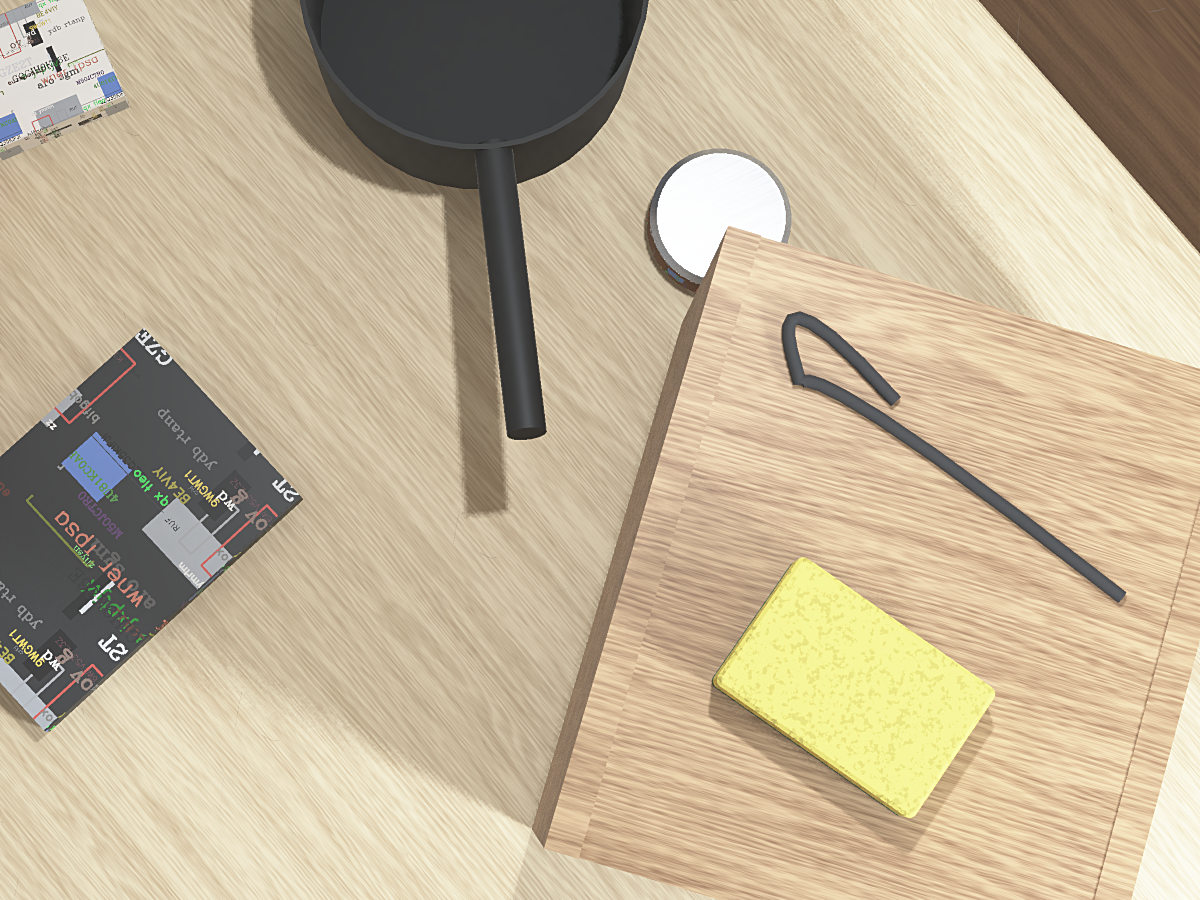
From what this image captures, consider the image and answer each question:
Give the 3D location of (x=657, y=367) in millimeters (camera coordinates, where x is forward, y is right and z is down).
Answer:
(1518, 35, -50)

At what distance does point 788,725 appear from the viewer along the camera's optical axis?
3.873ft

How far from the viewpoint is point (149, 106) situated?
4.994 ft

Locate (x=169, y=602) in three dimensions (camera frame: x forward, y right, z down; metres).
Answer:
(1.470, -0.252, 0.089)

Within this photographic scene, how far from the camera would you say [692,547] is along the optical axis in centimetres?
121.8

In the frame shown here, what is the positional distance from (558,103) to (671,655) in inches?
17.69

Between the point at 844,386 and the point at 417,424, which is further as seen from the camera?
the point at 417,424

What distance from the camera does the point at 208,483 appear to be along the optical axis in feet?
4.853

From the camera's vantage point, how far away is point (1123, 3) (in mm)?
2372

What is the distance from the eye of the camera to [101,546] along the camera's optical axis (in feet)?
4.829

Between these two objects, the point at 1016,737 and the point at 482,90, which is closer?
the point at 1016,737

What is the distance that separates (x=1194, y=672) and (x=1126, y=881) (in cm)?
33.0

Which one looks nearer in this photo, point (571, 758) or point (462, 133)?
point (571, 758)

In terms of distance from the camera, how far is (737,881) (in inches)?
47.24

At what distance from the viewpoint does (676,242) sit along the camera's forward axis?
1492 millimetres

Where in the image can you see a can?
(708, 208)

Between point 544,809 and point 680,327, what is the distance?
32.4 cm

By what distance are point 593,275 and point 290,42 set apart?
23.4 centimetres
